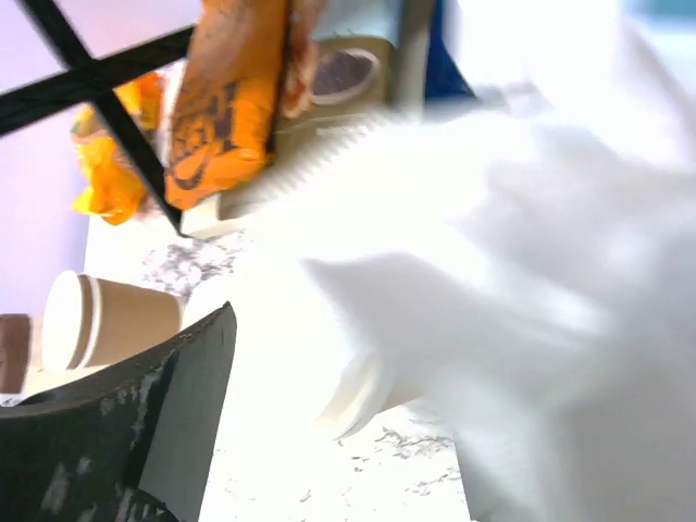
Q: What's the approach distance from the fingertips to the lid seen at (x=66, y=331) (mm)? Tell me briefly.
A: About 107 millimetres.
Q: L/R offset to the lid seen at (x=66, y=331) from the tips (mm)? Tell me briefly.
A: Looks like 233 millimetres to the left.
